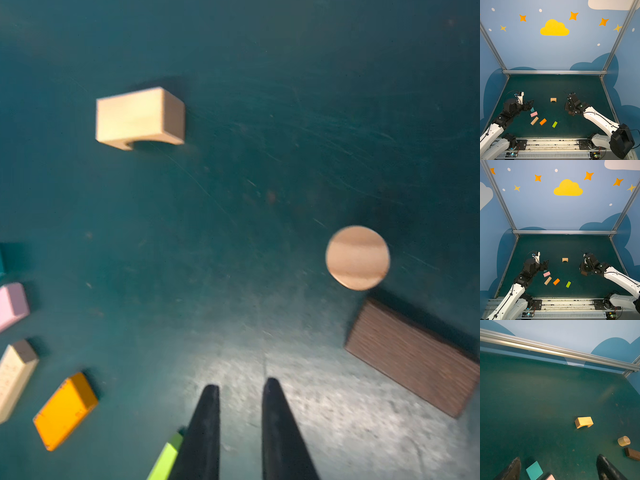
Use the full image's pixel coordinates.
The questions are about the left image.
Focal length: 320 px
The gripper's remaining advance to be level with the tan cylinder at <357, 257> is 0.076 meters.
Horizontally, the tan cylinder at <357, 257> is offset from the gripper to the right.
